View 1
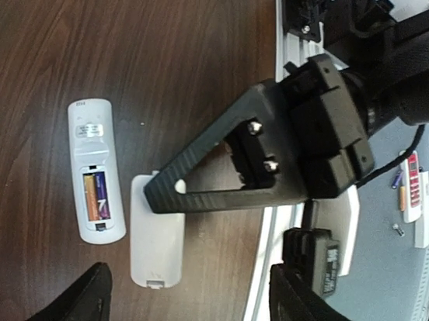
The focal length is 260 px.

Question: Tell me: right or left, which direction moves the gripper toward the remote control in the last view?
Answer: left

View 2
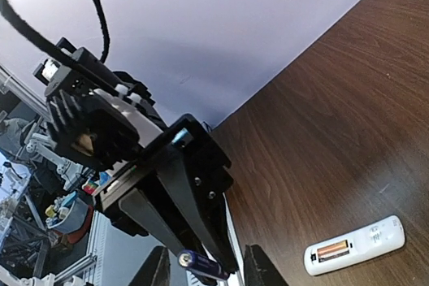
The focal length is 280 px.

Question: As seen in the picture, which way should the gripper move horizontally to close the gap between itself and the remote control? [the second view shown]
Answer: right

